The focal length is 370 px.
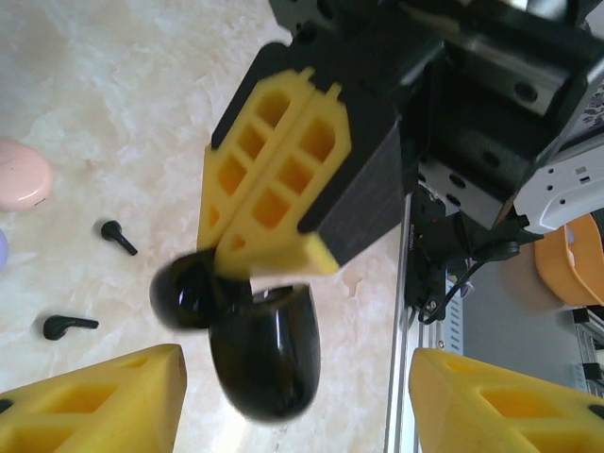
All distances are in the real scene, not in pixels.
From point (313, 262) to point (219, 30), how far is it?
0.426 metres

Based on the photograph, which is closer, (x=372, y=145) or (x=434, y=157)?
(x=372, y=145)

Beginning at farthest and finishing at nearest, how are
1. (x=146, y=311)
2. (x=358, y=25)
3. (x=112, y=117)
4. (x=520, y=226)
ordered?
(x=520, y=226), (x=112, y=117), (x=146, y=311), (x=358, y=25)

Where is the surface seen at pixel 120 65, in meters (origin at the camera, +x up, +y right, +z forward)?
(0.154, -0.164, 0.345)

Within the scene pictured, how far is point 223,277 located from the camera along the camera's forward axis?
113mm

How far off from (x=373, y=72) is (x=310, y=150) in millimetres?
25

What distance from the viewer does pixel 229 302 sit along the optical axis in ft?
0.366

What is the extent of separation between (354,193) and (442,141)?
0.140ft

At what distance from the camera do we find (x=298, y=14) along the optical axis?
0.389 feet

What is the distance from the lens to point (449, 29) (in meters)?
0.093

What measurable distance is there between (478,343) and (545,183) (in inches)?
10.22

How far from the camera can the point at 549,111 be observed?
88 millimetres

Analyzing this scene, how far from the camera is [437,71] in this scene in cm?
9.3

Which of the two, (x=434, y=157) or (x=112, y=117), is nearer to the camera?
(x=434, y=157)

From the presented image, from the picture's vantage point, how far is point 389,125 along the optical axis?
87mm

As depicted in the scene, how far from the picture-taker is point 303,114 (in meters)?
0.101

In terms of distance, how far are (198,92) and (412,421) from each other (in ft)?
1.387

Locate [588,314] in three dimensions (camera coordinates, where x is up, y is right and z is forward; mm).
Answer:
(-173, 596, 747)

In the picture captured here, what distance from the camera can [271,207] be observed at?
0.351 feet

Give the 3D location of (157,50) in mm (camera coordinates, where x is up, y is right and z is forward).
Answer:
(183, -142, 376)

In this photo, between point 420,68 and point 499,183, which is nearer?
point 420,68

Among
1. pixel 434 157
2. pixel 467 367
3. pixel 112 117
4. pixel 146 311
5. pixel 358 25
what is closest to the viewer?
pixel 467 367

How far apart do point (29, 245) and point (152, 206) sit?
3.67 inches
